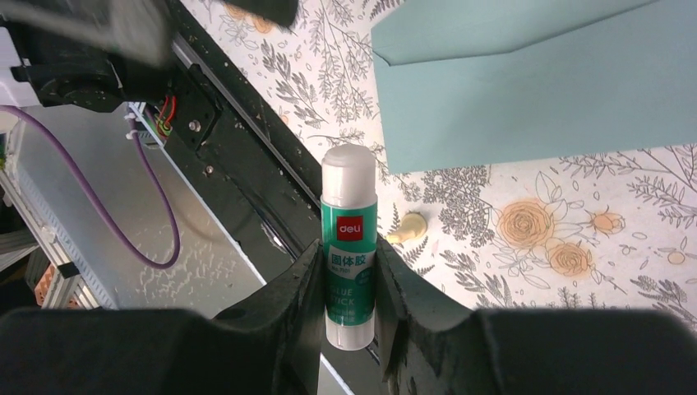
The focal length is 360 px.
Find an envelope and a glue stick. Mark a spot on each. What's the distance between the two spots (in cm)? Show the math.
Envelope: at (526, 80), depth ~ 26.5 cm
Glue stick: at (349, 197), depth ~ 11.4 cm
Gap in the image plane ~ 16.0 cm
Depth gap = 26.5 - 11.4 = 15.1 cm
Distance = sqrt(gap in the image plane**2 + depth gap**2) = sqrt(16.0**2 + 15.1**2) = 22.0 cm
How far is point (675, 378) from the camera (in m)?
0.029
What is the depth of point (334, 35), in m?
0.329
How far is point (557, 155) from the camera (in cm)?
26.6
